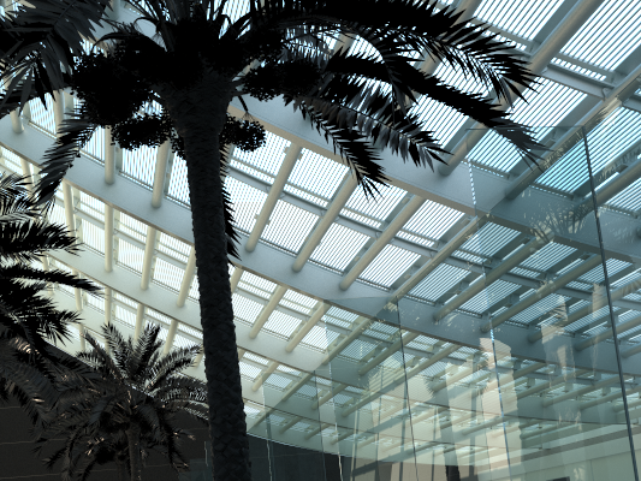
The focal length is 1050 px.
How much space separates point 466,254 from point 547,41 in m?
5.70

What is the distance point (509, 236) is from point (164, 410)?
22.2 metres

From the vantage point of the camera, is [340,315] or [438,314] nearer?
[438,314]

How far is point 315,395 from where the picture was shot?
9.67 meters

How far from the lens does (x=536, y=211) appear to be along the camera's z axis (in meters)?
4.28

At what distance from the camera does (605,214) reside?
4254 millimetres

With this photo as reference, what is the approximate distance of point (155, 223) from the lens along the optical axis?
19.5 meters

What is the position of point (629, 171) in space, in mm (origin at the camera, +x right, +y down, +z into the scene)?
(1163, -252, 4072)

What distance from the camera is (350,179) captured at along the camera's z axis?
1533 cm

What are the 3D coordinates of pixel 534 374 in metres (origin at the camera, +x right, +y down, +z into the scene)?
(0.83, 0.52, 4.07)

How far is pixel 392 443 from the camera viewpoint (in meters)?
6.78

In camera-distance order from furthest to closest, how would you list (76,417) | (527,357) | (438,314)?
(76,417), (438,314), (527,357)

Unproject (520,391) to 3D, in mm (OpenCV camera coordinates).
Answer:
(769, 584, 4038)

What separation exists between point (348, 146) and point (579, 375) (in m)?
5.62

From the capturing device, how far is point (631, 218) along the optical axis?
4056 mm

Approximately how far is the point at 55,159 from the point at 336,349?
3720 mm

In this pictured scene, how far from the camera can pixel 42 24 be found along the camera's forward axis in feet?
19.6

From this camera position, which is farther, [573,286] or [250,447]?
[250,447]

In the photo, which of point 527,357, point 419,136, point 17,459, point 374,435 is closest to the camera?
point 527,357

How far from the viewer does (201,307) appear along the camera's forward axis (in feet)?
24.4

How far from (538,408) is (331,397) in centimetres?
518

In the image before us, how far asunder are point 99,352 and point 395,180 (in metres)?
13.8
